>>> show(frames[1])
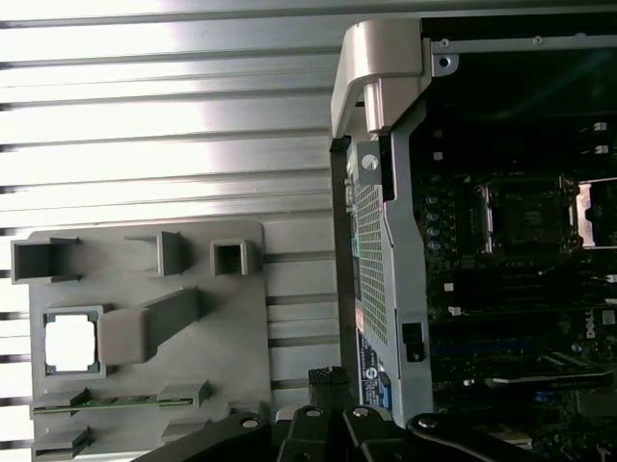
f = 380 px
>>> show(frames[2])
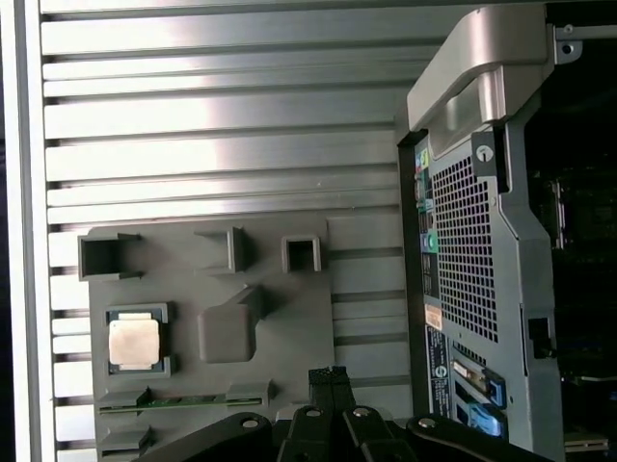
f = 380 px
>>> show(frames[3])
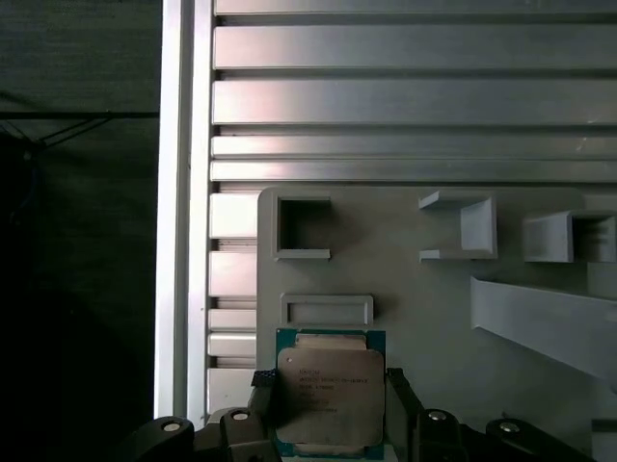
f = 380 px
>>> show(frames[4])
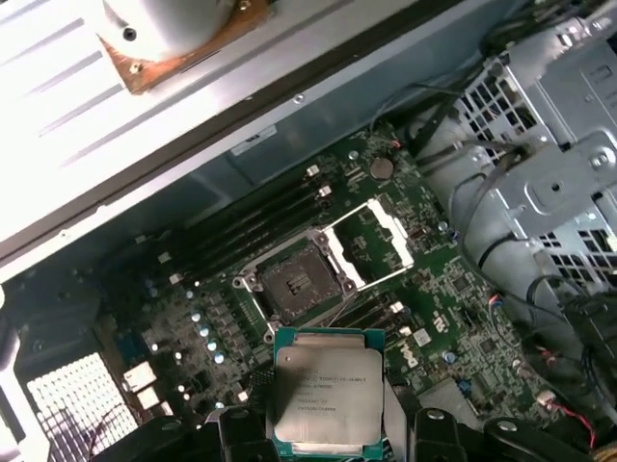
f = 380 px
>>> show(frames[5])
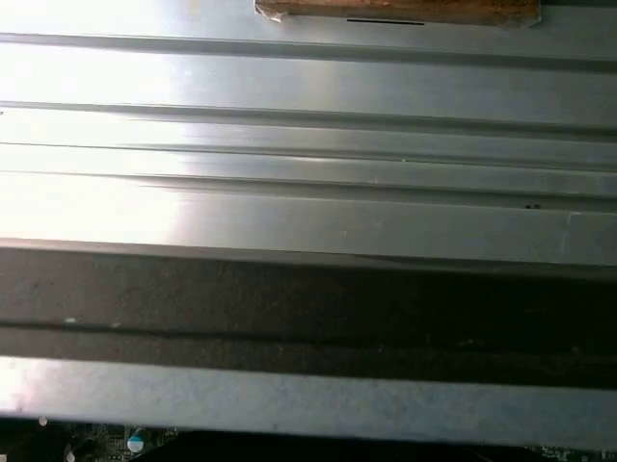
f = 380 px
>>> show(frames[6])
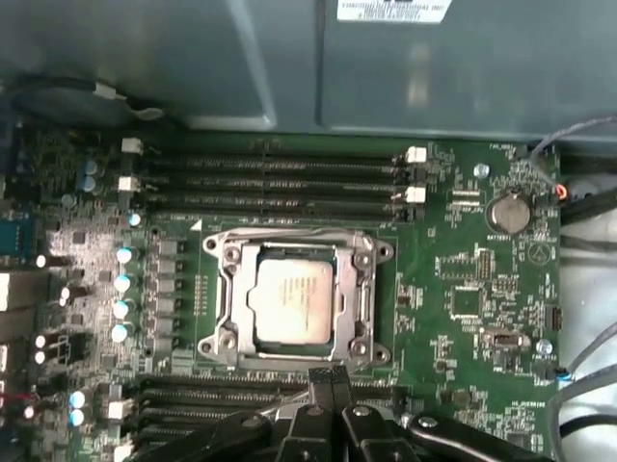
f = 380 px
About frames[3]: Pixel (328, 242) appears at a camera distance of 25.5 cm.
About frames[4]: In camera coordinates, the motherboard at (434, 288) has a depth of 33.4 cm.
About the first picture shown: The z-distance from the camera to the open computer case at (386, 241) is 20.7 cm.
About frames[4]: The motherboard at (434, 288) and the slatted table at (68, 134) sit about 37.4 cm from each other.
